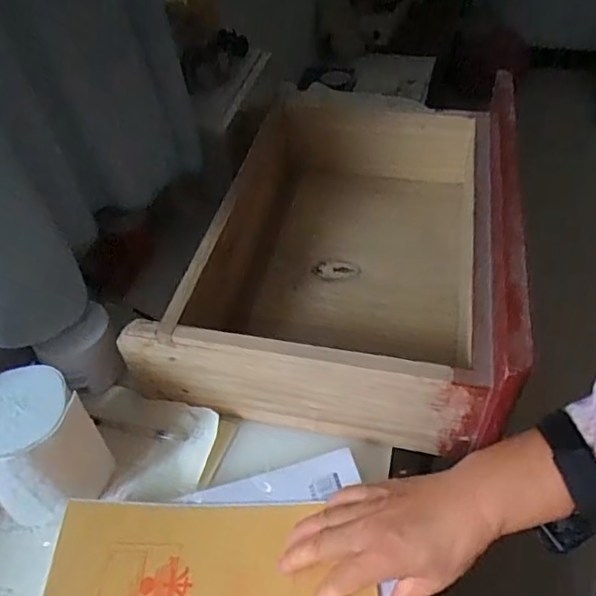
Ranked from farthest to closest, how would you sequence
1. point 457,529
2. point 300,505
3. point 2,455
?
point 300,505
point 2,455
point 457,529

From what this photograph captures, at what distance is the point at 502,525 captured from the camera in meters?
0.37

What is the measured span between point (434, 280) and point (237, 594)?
38.3 cm

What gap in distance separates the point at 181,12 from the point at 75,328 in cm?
46.6

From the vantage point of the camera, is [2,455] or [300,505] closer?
[2,455]

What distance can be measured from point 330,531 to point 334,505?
0.02 metres

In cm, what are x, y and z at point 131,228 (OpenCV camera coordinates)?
(-20.0, -8.4, 65.6)

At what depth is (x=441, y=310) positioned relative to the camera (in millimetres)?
599

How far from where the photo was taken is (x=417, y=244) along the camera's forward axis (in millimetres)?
691

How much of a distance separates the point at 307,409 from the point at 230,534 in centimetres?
12.7

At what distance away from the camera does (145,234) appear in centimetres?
66.8

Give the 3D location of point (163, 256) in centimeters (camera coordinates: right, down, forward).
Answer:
(-16.9, -5.2, 68.8)

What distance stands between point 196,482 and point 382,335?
25.2 centimetres

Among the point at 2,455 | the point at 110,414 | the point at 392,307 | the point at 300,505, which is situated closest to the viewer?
the point at 2,455

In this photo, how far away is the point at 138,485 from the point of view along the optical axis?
51.2 centimetres

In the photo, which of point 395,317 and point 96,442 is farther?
point 395,317

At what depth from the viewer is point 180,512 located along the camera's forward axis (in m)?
0.47

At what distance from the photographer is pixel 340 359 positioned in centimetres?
45.9

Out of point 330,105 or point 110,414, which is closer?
point 110,414

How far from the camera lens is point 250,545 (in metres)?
0.45

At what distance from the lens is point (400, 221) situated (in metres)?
0.73

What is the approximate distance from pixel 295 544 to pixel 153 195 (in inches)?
16.92

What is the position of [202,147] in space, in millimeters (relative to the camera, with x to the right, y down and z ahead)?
(-121, -192, 694)
